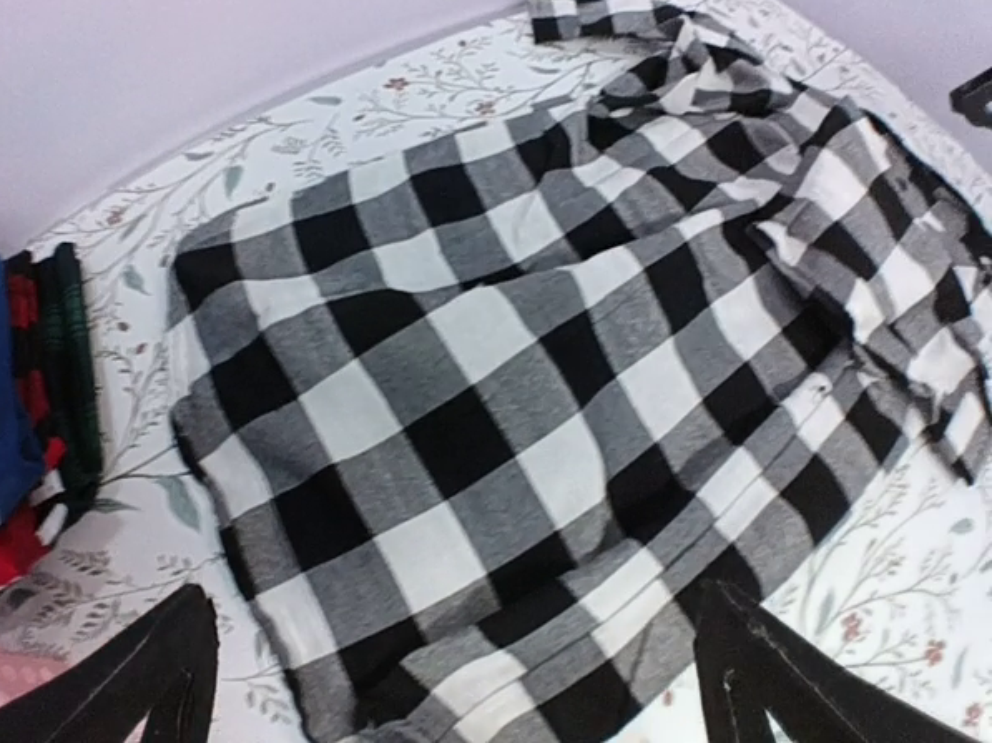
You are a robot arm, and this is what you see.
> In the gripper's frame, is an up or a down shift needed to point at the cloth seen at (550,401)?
The gripper should go down.
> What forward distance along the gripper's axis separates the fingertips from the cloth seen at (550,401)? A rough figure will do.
About 16cm along the axis.
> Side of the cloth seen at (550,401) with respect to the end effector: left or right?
Right!
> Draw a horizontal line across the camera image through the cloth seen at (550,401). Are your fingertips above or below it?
In the camera image, the fingertips are below the cloth seen at (550,401).
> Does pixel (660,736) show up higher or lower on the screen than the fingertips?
In the photo, pixel (660,736) appears lower than the fingertips.
